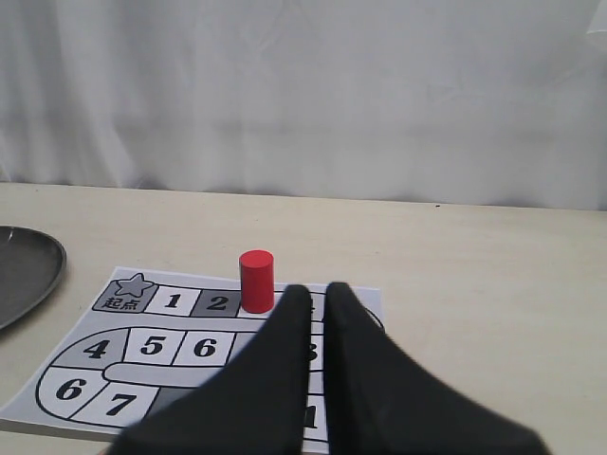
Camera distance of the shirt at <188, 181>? not in this picture
Please report the distance between the lens and the point at <174, 387>. 381 mm
